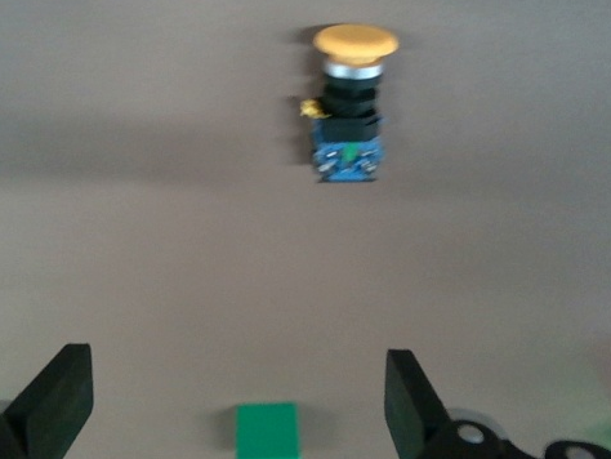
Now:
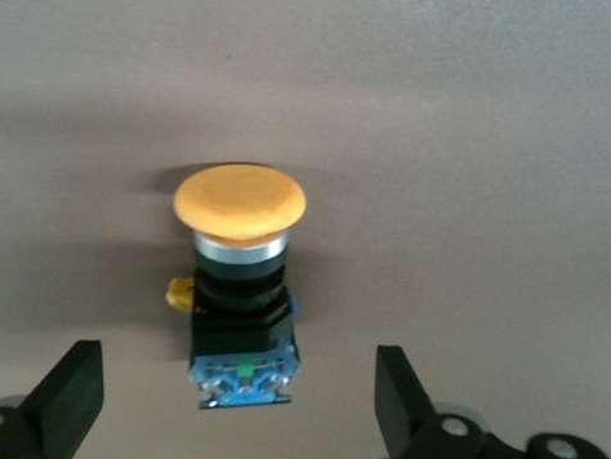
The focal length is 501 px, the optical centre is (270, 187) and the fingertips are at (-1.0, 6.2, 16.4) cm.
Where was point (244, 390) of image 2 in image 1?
[346, 170]
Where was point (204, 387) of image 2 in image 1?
[321, 169]
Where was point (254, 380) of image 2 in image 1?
[353, 164]
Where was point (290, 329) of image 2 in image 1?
[379, 132]
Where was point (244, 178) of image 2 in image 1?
[356, 30]
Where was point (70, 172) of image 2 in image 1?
[243, 25]
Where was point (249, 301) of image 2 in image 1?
[355, 106]
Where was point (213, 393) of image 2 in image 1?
[326, 173]
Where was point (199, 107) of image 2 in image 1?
out of view
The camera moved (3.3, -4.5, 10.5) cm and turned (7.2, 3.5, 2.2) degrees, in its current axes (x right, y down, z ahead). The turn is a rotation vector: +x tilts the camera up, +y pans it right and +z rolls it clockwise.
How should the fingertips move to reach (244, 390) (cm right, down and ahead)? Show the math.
Same point in image 1: (346, 170)
Lens distortion: small
Corrected for the turn = (346, 170) rotated by (-7.2, -3.5, -2.2) degrees = (316, 231)
Shift in y = 231 - 390 = -159 px
Pixels from centre = 231 - 187 = 44 px
Depth = (focal length * move down - pixels from centre * move ahead) / shift = (501 * (-4.5) - 44 * 10.5) / (-159) = (-2254.5 - 462) / (-159) = -2716.5 / (-159) = 17.1 cm
Right of the camera = (x - centre x) * depth / focal length = (244 - 270) * 17.1 / 501 = -0.9 cm
Down from the camera = (y - centre y) * depth / focal length = (390 - 187) * 17.1 / 501 = 6.9 cm
From the fingertips = (right, down, depth) - fingertips = (-0.9, 6.9, 17.1) - (-1.0, 6.2, 16.4) = (0.1, 0.7, 0.7) cm
Between the fingers? maybe
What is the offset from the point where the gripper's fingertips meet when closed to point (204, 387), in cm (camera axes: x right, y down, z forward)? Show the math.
Same point in image 1: (321, 169)
Lens distortion: small
Corrected for the turn = (321, 169) rotated by (-7.2, -3.5, -2.2) degrees = (291, 231)
Shift in y = 231 - 387 = -156 px
Pixels from centre = 231 - 187 = 44 px
Depth = (focal length * move down - pixels from centre * move ahead) / shift = (501 * (-4.5) - 44 * 10.5) / (-156) = (-2254.5 - 462) / (-156) = -2716.5 / (-156) = 17.4 cm
Right of the camera = (x - centre x) * depth / focal length = (204 - 270) * 17.4 / 501 = -2.3 cm
Down from the camera = (y - centre y) * depth / focal length = (387 - 187) * 17.4 / 501 = 6.9 cm
From the fingertips = (right, down, depth) - fingertips = (-2.3, 6.9, 17.4) - (-1.0, 6.2, 16.4) = (-1.3, 0.7, 1.0) cm
Between the fingers? maybe
